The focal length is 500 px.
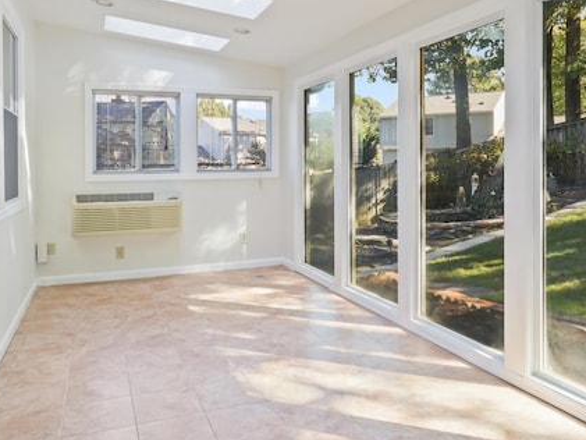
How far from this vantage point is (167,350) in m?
3.32

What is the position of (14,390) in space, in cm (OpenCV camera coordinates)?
(-149, 91, 277)

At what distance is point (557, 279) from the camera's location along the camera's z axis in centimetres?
254

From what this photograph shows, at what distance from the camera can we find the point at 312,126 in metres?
5.19

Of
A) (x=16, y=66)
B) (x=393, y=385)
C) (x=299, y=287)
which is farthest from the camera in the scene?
(x=299, y=287)

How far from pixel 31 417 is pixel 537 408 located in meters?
2.45

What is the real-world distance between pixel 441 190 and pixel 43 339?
294 centimetres

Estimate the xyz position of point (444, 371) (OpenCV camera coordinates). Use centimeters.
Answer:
(88, 86, 295)

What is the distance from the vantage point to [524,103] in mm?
2546

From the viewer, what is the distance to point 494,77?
9.27 feet

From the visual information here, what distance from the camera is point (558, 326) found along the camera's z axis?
8.38 ft

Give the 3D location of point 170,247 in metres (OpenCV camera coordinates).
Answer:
(-1.33, 0.28, 5.46)

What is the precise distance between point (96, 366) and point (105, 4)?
2.91m

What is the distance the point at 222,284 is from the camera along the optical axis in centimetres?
504

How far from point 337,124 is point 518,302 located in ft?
7.82

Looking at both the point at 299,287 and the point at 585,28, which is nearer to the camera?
the point at 585,28

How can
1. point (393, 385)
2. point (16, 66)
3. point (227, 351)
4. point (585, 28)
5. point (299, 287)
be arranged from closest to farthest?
point (585, 28) → point (393, 385) → point (227, 351) → point (16, 66) → point (299, 287)

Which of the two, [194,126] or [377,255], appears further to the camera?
[194,126]

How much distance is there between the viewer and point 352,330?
12.0 ft

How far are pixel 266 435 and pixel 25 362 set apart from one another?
5.69 feet

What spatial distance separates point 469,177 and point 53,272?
4078mm

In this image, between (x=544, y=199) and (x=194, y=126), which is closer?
(x=544, y=199)

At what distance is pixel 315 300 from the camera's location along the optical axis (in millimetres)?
4463
